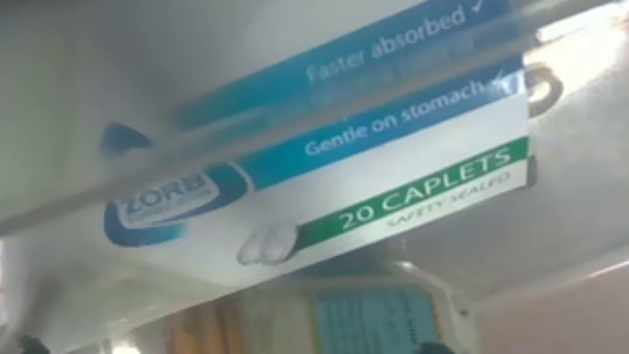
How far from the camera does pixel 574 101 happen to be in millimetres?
126

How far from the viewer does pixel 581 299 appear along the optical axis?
0.543 ft

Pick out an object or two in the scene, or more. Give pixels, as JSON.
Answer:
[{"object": "white carton", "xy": [329, 76]}]

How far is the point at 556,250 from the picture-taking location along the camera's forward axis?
152mm

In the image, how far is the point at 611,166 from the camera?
0.457 ft

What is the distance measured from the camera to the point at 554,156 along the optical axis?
134 mm
